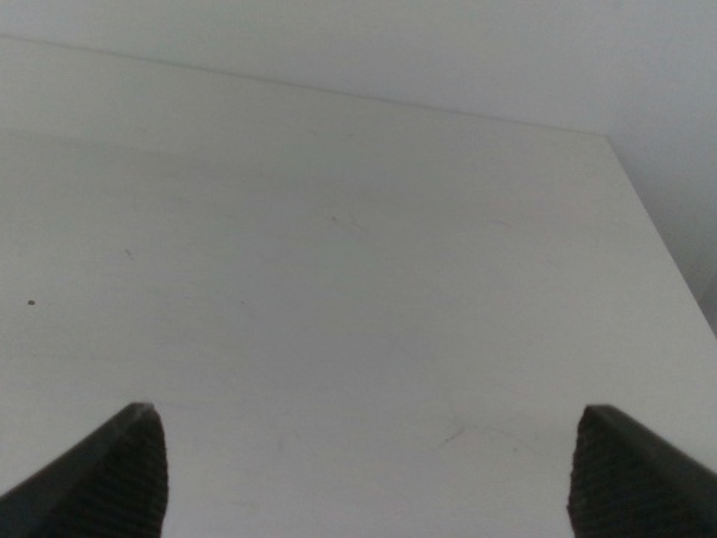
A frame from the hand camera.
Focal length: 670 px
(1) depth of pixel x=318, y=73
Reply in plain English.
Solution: 605 mm, roughly.
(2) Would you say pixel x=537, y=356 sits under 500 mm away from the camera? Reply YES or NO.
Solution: YES
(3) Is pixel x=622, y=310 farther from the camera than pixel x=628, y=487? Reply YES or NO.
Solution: YES
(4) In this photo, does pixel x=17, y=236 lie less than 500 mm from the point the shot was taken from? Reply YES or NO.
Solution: YES
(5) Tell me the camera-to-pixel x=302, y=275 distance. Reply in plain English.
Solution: About 382 mm from the camera.
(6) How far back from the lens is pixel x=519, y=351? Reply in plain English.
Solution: 358 mm or so.
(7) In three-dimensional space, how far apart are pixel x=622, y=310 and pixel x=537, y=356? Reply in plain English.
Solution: ~80 mm
